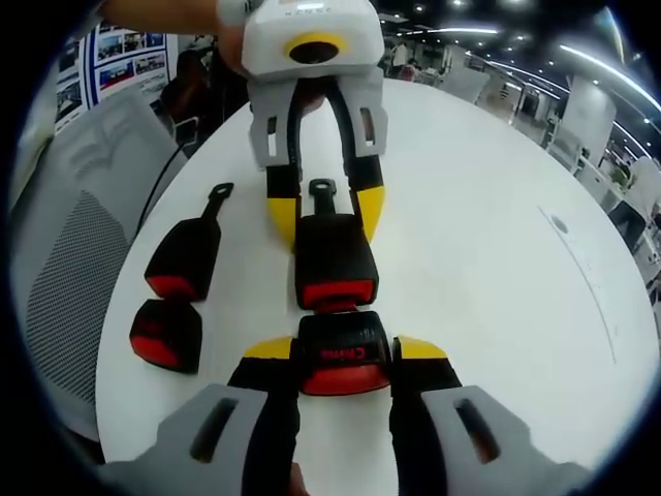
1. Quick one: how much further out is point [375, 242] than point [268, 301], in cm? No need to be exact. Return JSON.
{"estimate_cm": 4}
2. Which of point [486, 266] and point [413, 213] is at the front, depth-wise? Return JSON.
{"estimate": "point [486, 266]"}
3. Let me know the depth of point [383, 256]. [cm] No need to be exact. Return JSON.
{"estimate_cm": 18}
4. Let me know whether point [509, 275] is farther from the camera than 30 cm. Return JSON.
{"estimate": false}
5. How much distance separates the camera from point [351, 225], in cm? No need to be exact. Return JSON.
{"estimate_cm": 16}
